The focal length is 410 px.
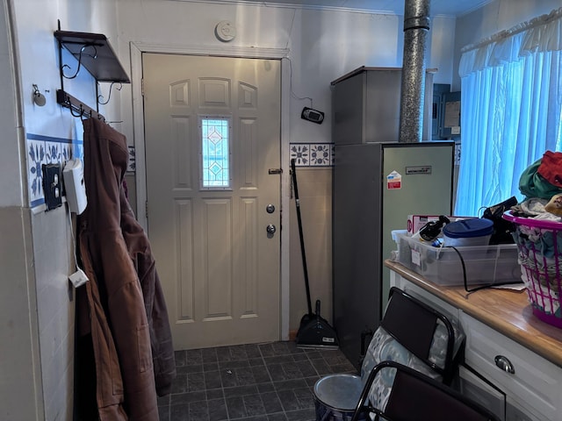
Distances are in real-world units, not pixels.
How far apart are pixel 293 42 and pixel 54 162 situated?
2227 mm

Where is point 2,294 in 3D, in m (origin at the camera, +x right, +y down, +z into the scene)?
(-0.70, 0.21, 1.04)

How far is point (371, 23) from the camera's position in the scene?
3.14 metres

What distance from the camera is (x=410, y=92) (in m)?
2.57

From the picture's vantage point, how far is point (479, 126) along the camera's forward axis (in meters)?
2.87

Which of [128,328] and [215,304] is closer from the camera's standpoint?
[128,328]

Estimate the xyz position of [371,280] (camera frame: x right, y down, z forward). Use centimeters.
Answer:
(56, 43, 257)

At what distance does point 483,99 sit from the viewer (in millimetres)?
2816

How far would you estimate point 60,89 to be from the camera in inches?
53.4

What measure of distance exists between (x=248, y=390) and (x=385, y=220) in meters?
1.34

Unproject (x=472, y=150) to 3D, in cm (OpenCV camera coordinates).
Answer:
(137, -43, 296)

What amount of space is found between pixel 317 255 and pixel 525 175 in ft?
6.93

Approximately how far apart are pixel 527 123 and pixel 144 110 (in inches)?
96.0

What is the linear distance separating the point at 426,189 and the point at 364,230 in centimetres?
45

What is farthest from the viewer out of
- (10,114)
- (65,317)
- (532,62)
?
(532,62)

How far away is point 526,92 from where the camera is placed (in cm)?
245

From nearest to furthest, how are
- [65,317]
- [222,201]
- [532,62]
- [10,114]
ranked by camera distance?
1. [10,114]
2. [65,317]
3. [532,62]
4. [222,201]

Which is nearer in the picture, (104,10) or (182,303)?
(104,10)

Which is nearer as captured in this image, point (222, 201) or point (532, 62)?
point (532, 62)

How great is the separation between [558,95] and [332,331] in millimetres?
2105

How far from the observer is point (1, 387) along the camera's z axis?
106cm

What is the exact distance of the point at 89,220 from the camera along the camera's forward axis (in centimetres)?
147

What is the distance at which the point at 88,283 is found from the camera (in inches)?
56.3
